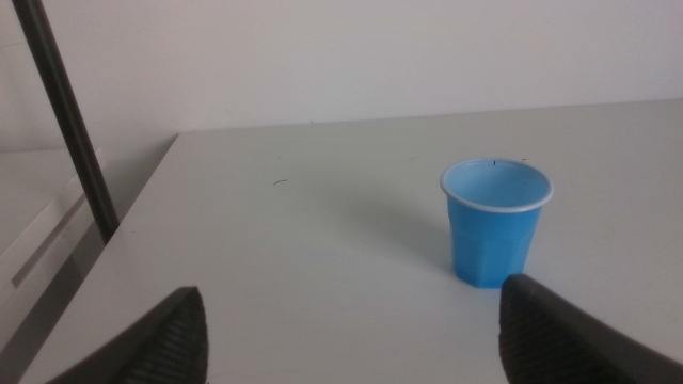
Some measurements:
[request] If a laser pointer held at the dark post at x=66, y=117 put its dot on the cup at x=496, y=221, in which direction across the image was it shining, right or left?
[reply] Right.
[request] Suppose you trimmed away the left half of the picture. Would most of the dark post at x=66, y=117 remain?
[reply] No.
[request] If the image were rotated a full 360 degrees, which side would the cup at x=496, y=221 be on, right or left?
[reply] Right.
